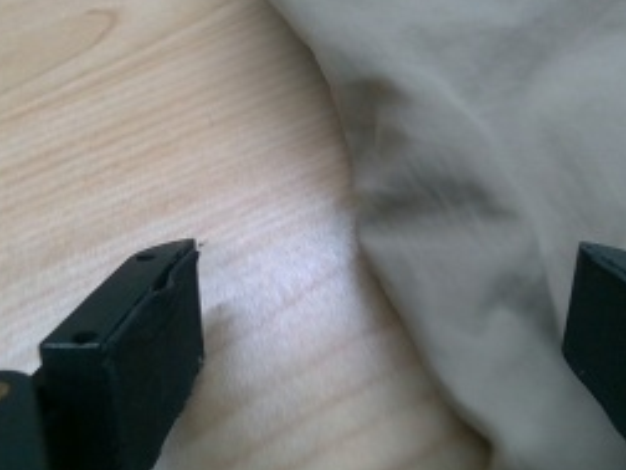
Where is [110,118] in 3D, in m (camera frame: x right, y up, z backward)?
(-0.049, 0.028, -0.132)

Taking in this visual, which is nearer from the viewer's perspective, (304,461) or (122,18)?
(304,461)

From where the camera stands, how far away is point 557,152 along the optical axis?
10.8 cm

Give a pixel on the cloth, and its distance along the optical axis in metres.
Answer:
(612,98), 0.126 metres

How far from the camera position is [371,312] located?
10.7cm

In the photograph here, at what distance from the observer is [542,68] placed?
0.123 metres

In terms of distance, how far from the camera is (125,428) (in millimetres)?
66

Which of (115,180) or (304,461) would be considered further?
(115,180)

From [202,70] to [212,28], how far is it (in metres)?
0.015

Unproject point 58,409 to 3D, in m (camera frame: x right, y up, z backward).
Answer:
(-0.031, -0.021, -0.065)

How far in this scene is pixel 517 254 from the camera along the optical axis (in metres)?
0.092

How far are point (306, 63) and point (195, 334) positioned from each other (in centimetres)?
7.6

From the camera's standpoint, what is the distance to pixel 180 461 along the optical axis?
0.095 meters

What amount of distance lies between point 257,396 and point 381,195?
4.4cm

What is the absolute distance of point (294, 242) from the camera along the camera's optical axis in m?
0.115

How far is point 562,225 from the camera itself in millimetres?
100

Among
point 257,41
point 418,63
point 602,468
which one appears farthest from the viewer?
point 257,41

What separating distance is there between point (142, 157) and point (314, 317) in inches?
2.18
